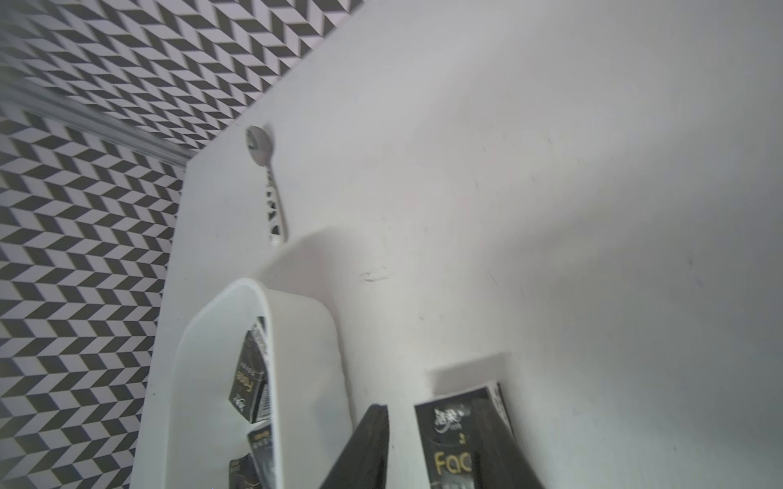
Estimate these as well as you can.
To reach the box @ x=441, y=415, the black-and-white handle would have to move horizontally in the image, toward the right.
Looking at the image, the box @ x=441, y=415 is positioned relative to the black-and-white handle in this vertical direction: down.
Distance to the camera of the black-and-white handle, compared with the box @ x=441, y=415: farther.
